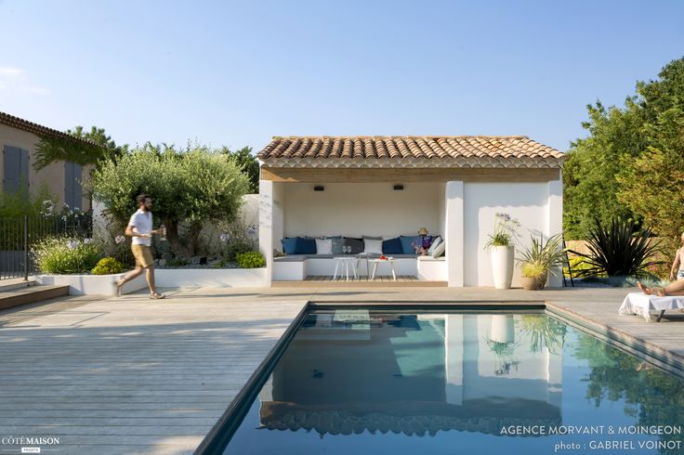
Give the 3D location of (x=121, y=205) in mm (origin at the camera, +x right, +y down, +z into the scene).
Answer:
(-4722, -467, 11211)

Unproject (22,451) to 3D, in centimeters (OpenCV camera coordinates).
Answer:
(-174, 122, 285)

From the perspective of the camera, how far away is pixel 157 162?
11953 millimetres

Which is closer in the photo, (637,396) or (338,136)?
(637,396)

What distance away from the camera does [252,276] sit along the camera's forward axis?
11.2 metres

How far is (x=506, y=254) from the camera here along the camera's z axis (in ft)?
33.7

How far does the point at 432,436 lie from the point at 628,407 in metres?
1.73

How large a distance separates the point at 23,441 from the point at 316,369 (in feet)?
9.24

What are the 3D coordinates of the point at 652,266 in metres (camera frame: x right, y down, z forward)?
(8.31, 1.03, 14.00)

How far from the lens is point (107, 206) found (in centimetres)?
1146

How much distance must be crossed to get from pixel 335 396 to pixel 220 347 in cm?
158

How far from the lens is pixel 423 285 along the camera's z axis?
10.9m

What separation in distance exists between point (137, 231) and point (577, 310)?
7140 mm

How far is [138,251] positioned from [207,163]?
11.9 feet

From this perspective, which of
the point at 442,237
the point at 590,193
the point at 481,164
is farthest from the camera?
the point at 590,193

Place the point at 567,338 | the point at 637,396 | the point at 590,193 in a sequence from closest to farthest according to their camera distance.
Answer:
1. the point at 637,396
2. the point at 567,338
3. the point at 590,193

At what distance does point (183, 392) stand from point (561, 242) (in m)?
8.86

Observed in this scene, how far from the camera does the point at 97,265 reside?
34.2ft

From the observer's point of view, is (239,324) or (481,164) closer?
(239,324)

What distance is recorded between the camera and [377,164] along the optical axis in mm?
10836

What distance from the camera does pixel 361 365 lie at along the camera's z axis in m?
5.49

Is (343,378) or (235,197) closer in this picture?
(343,378)

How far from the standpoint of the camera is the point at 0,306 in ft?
26.6
